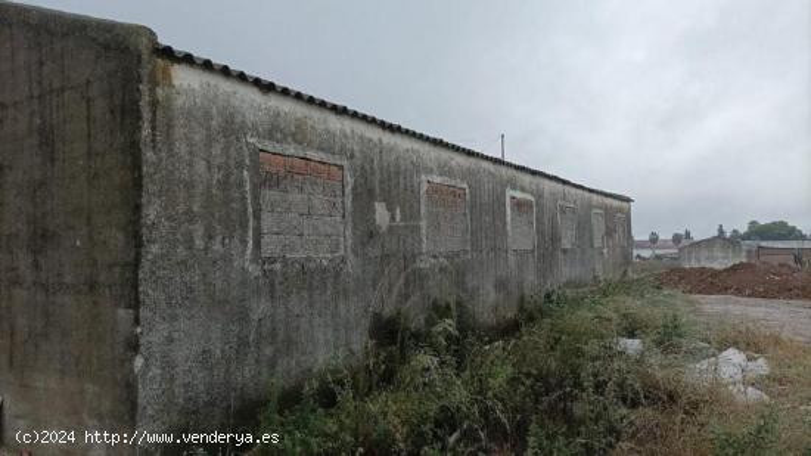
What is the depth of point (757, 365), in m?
6.133
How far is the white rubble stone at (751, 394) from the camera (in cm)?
495.3
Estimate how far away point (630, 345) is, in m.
6.773
